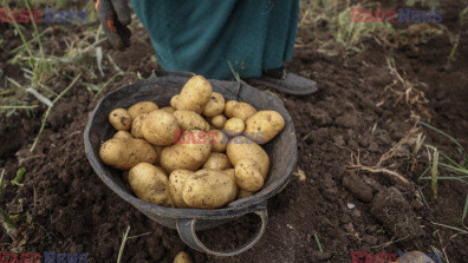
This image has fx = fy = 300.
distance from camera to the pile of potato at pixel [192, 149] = 0.55 meters
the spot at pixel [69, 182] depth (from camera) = 0.61 meters
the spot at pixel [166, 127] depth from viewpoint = 0.54 meters
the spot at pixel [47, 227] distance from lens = 0.54 meters
